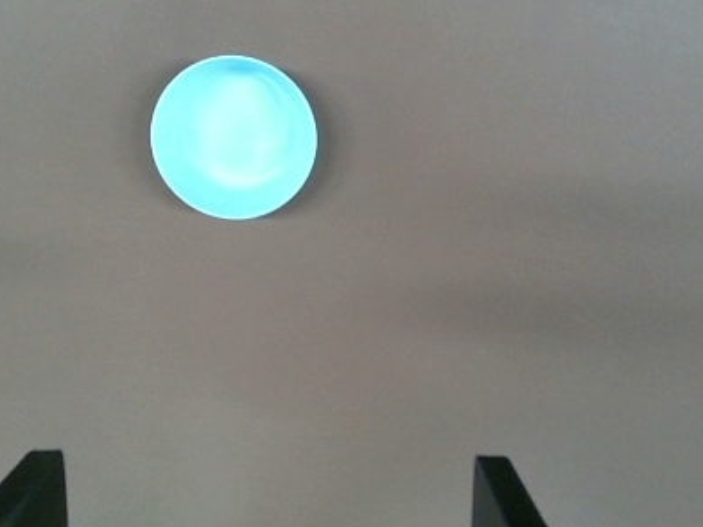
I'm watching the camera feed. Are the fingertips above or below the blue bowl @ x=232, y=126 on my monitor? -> below
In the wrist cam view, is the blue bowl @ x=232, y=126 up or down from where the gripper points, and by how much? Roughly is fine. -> up: 86 millimeters
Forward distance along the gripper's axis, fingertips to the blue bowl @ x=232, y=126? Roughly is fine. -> 387 millimeters
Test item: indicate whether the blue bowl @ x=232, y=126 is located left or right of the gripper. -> left
